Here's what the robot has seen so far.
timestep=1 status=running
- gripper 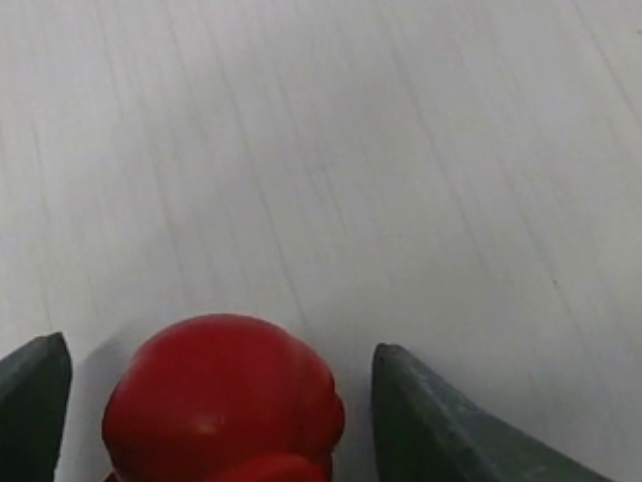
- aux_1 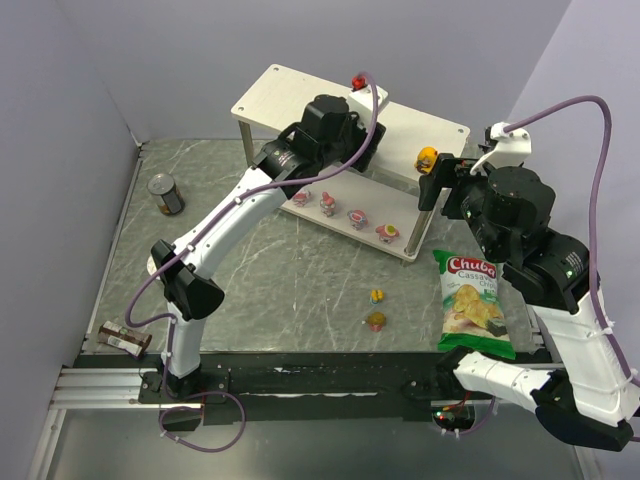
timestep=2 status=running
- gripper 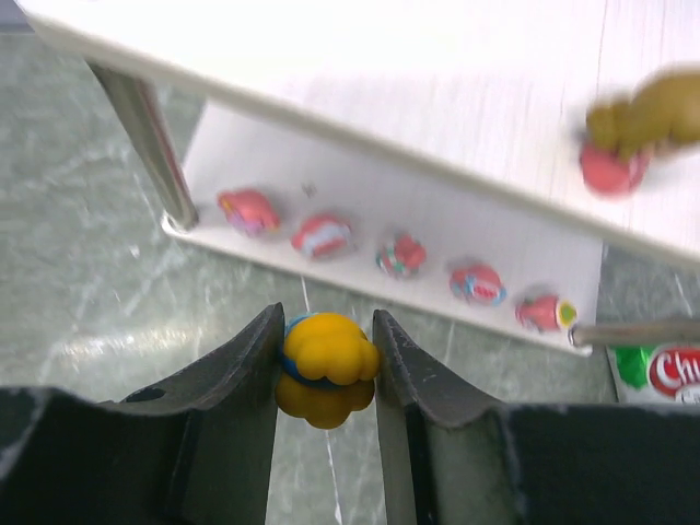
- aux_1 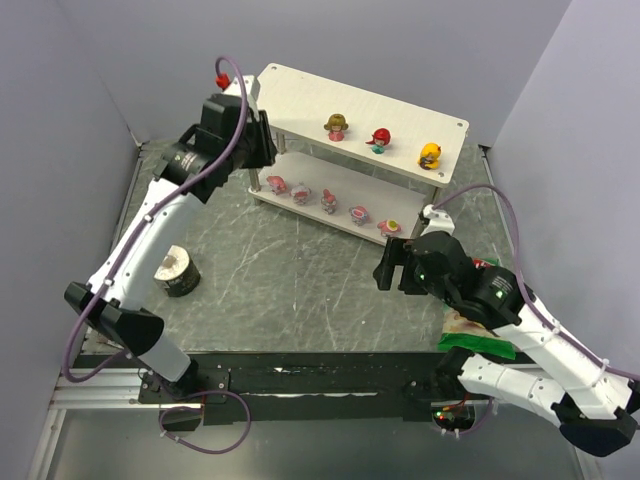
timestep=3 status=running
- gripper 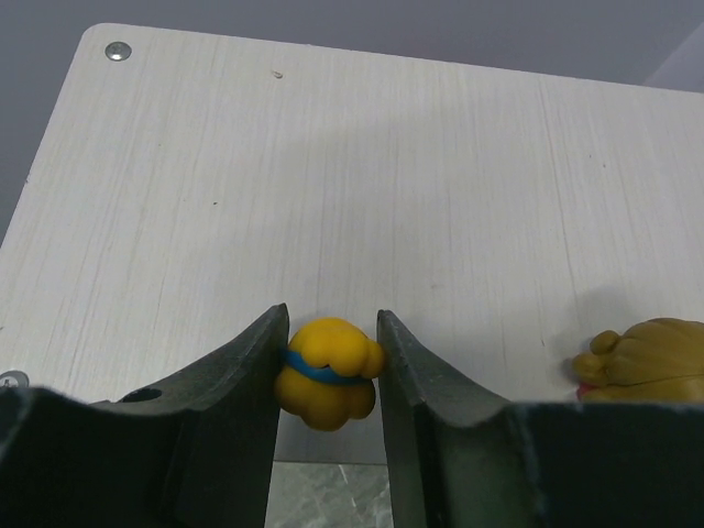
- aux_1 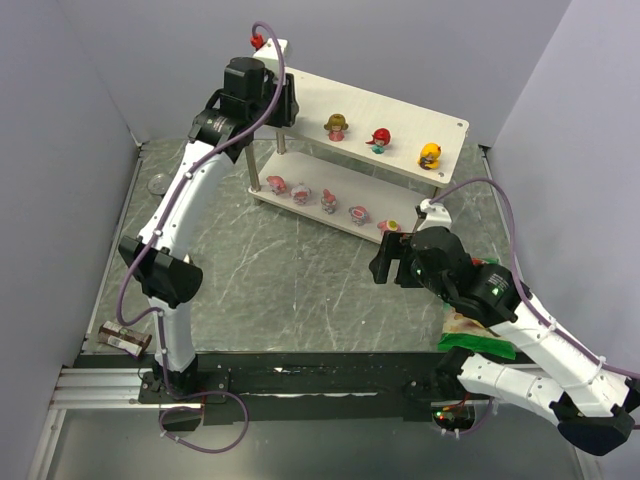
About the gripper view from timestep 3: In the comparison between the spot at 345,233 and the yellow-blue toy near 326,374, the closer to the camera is the yellow-blue toy near 326,374.
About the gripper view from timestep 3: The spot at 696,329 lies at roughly 14 cm from the camera.
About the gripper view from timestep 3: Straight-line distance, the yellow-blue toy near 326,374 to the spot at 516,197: 14 cm.
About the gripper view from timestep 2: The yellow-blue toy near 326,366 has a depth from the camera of 12 cm.
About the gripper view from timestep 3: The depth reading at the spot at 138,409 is 6 cm.
